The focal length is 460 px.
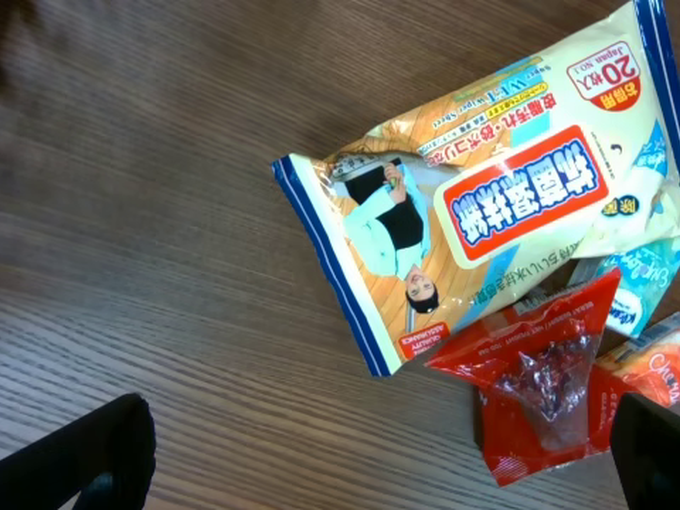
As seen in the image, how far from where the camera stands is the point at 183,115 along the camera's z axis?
0.255 meters

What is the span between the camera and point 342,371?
0.294 metres

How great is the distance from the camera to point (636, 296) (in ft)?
0.872

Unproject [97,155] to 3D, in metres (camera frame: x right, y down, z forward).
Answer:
(-0.129, -0.053, 0.257)

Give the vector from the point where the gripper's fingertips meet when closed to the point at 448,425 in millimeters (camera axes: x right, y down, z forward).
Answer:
(66, 83, 213)

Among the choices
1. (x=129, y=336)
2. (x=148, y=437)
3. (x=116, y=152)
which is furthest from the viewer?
(x=129, y=336)

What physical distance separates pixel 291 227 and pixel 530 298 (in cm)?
14.2

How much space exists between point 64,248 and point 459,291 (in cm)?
21.8

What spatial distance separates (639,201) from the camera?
0.233m

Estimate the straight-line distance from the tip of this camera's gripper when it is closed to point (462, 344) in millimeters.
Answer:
157

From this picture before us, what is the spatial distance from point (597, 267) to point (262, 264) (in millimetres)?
199

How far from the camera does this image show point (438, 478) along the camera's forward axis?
0.317 meters

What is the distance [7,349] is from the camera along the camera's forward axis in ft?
0.912

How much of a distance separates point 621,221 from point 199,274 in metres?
0.239

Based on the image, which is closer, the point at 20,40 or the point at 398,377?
the point at 20,40

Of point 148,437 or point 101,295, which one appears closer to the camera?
point 148,437

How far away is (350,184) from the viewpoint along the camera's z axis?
0.227 m

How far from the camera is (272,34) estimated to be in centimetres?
24.8

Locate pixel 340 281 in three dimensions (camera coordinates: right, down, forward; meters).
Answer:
(0.001, 0.014, 0.248)

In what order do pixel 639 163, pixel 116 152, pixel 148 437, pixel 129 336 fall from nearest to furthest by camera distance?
pixel 148 437 → pixel 639 163 → pixel 116 152 → pixel 129 336

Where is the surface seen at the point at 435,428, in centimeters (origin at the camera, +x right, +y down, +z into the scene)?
(6.5, 11.8, 30.7)

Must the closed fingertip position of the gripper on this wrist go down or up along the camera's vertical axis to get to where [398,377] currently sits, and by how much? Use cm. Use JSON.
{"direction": "down", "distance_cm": 4.6}

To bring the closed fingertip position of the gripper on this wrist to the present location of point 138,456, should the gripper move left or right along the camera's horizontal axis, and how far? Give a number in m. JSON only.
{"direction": "left", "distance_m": 0.048}

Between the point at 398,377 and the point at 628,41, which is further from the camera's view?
the point at 398,377

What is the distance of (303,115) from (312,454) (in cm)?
21.4

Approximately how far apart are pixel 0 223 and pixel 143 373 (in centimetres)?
11.1

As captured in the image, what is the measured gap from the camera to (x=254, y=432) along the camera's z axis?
11.80 inches
